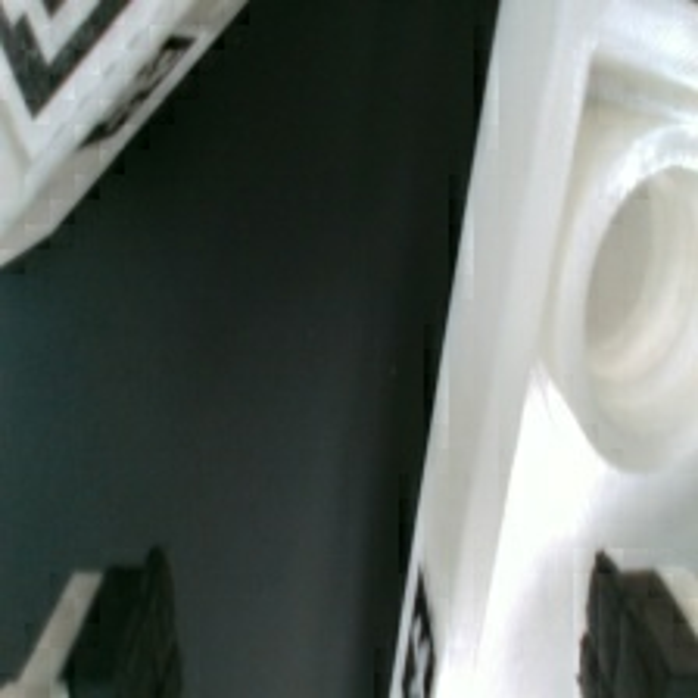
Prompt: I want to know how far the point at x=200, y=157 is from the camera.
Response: Depth: 10.5cm.

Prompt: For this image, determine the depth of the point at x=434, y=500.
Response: Close to 11.7cm.

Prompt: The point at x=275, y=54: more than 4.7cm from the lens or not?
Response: Yes

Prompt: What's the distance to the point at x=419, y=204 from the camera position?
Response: Roughly 10.8cm.

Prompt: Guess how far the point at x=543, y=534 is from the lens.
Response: Looks like 12.2cm.

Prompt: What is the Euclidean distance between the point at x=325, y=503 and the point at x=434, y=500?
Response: Around 2.6cm.

